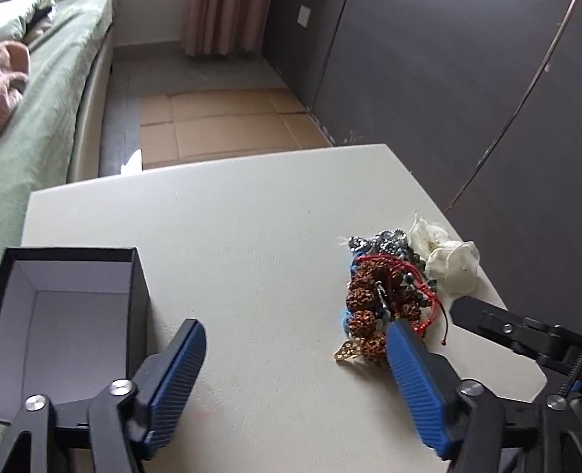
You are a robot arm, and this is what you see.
The depth of the white table seen at (x=239, y=241) is 27.1 cm.
From the lens, the dark wall seen at (x=499, y=34) is about 46.9 cm away.
The estimated depth of the open black box seen at (x=63, y=309) from the camera is 19.2 cm.
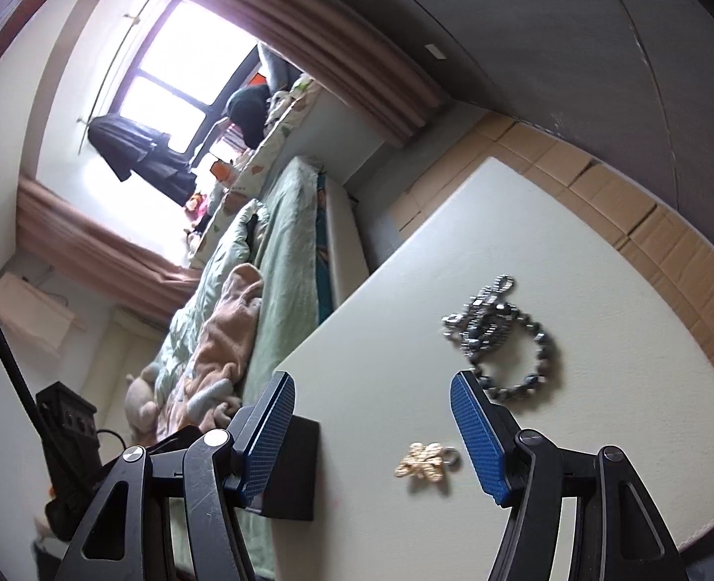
The depth of the spot at pixel (x=391, y=49) is 119.4 cm.
From the lens, the spot at pixel (x=481, y=100) is about 108.6 cm away.
The estimated depth of the gold charm seen at (x=426, y=461) from the camera is 19.0 cm.
